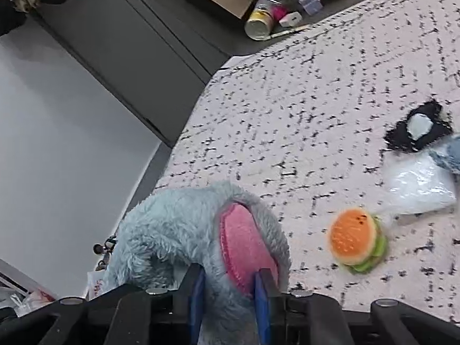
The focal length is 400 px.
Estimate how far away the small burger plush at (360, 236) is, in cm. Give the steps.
True span ~ 5.1 cm
Endpoints: (339, 264), (376, 216)
Span in pixels = sqrt((376 - 339)**2 + (264 - 216)**2) = 61 px
Depth = focal length * true span / span in pixels = 400 * 5.1 / 61 = 33.4 cm
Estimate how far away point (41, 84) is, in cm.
149.3
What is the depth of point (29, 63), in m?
1.46
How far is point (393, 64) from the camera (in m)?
0.48
